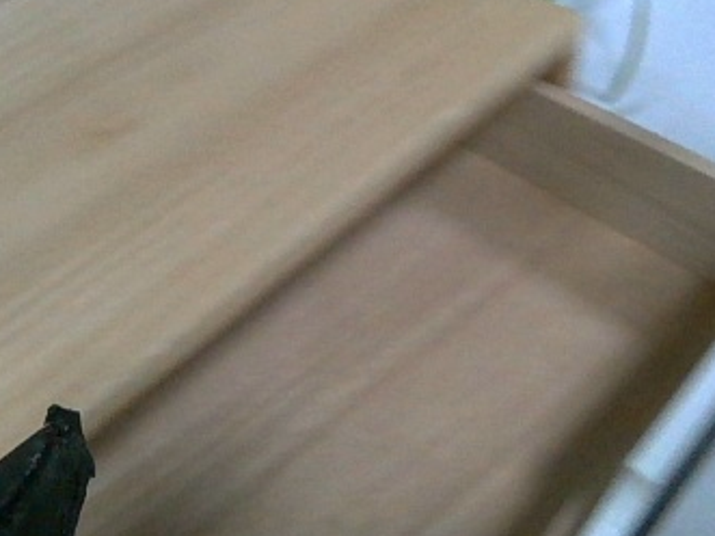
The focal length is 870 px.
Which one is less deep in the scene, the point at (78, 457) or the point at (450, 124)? The point at (78, 457)
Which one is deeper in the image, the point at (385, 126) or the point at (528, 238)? The point at (528, 238)
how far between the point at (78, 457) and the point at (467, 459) Approximately 23.0 cm
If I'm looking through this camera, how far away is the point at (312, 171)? Approximately 29.1 cm
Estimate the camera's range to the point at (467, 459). Approximately 31.4 cm
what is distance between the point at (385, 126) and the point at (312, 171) Approximately 3.4 cm
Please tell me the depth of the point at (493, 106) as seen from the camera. Approximately 32.5 cm
